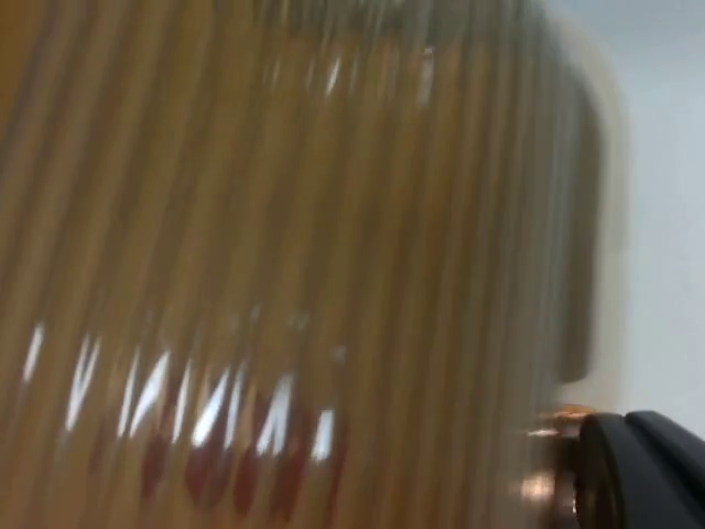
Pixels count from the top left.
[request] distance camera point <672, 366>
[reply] Point <672, 366> sits about 31.6 cm away.
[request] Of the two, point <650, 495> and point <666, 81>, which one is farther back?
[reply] Point <666, 81> is further.
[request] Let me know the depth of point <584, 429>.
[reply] Approximately 13.6 cm.
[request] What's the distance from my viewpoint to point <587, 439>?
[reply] Estimated at 13.1 cm.
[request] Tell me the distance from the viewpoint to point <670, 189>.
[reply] Maybe 34.4 cm.
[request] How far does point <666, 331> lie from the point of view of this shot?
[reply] The camera is 32.2 cm from point <666, 331>.
